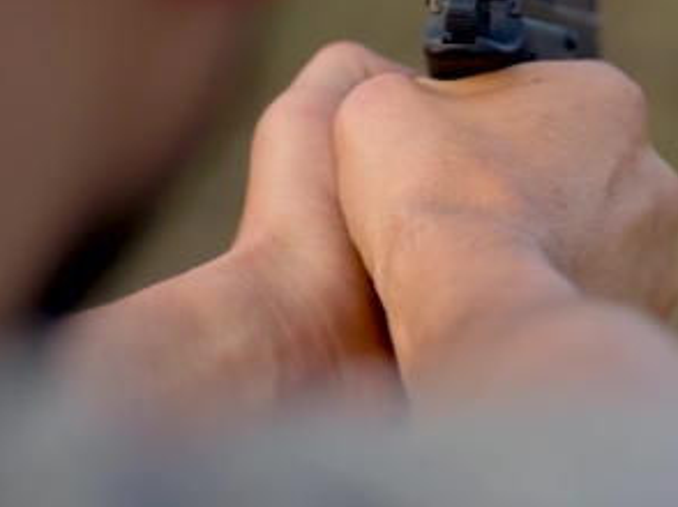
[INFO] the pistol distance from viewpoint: 0.648 metres
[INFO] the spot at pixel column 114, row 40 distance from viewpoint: 0.423 metres
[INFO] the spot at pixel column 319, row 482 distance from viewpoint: 0.384 metres
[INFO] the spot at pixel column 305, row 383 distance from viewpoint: 0.648 metres
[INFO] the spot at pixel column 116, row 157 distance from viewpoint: 0.427 metres
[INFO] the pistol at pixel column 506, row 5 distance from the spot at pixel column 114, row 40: 0.239 metres
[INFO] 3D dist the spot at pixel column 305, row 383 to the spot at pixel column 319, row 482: 0.267 metres
